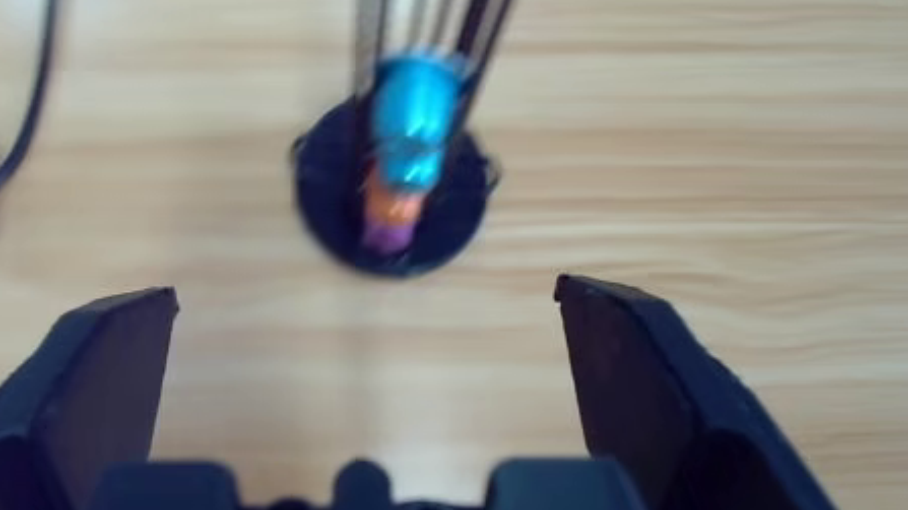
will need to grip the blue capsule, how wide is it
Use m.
It's about 0.03 metres across.
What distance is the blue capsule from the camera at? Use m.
Estimated at 0.20 metres.
